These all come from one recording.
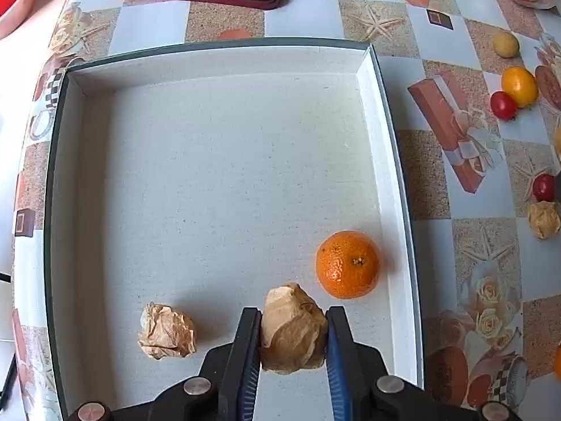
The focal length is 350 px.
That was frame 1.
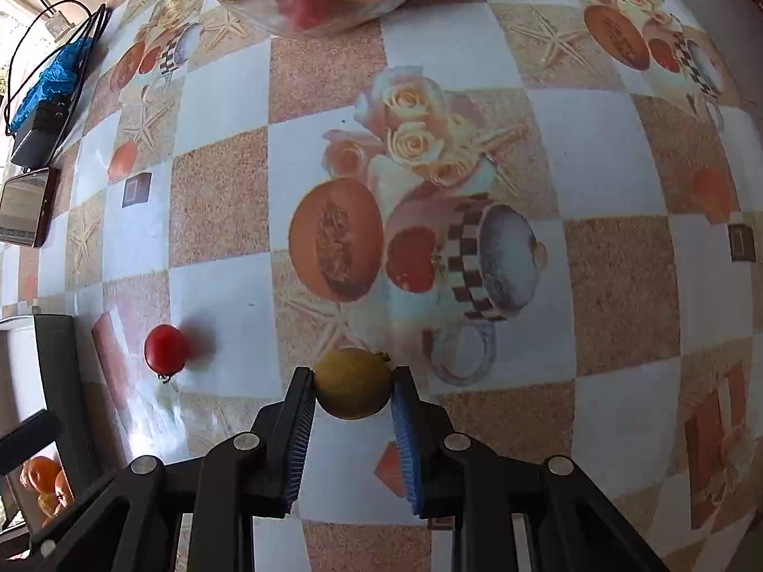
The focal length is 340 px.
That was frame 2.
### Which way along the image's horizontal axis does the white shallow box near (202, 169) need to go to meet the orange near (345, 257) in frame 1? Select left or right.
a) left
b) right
b)

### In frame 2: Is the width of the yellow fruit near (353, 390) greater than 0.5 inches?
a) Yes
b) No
a)

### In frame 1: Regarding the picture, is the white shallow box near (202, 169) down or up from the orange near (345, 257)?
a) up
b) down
a)

